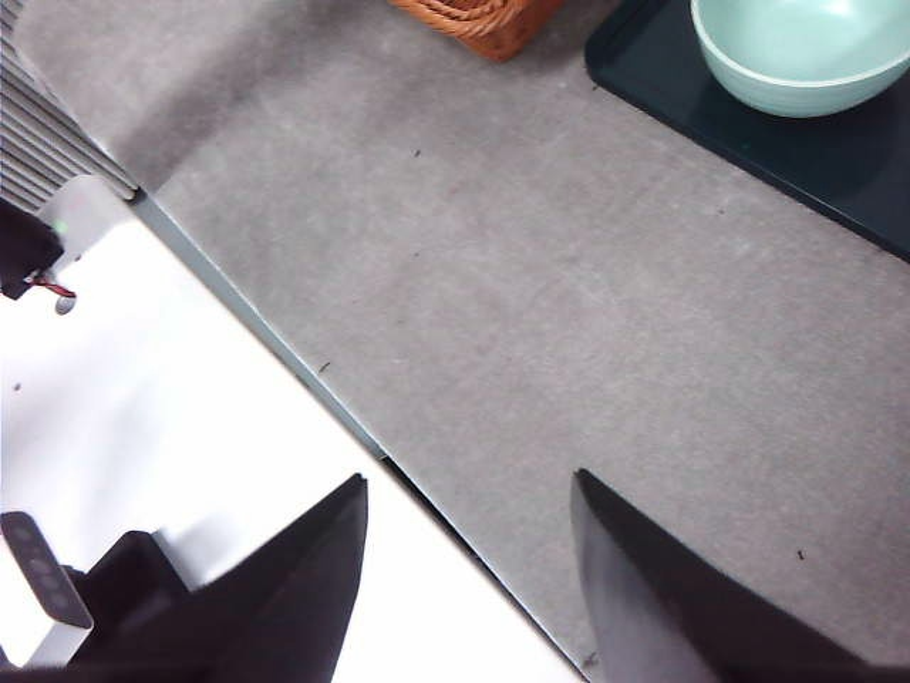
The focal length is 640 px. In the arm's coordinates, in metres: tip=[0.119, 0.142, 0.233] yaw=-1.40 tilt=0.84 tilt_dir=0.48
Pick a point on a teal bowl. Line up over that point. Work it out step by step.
Teal bowl: at (791, 57)
Spot straight below the gripper: (609, 573)
Offset right in the image ≈ 0.128 m
Offset up in the image ≈ 0.278 m
Image right, in the arm's axes = (cos(yaw), sin(yaw)) = (cos(-1.40), sin(-1.40)) = (0.170, -0.985)
Image up, in the arm's axes = (-sin(yaw), cos(yaw)) = (0.985, 0.170)
Move = offset right × image right + offset up × image up = 0.128 × (0.170, -0.985) + 0.278 × (0.985, 0.170) = (0.296, -0.079) m
Goal = tip + move = (0.119, 0.142) + (0.296, -0.079) = (0.415, 0.063) m
Length of the move = √(0.296² + (-0.079)²) = 0.306 m
Lined up already (within 0.02 m)? 0.306 ≥ 0.02, so no
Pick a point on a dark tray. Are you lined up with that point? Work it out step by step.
Dark tray: at (842, 162)
Spot straight below the gripper: (609, 573)
Offset right in the image ≈ 0.140 m
Offset up in the image ≈ 0.203 m
Image right, in the arm's axes = (cos(yaw), sin(yaw)) = (cos(-1.40), sin(-1.40)) = (0.170, -0.985)
Image up, in the arm's axes = (-sin(yaw), cos(yaw)) = (0.985, 0.170)
Move = offset right × image right + offset up × image up = 0.140 × (0.170, -0.985) + 0.203 × (0.985, 0.170) = (0.224, -0.103) m
Goal = tip + move = (0.119, 0.142) + (0.224, -0.103) = (0.343, 0.039) m
Length of the move = √(0.224² + (-0.103)²) = 0.247 m
Lined up (within 0.02 m)? 0.247 ≥ 0.02, so no
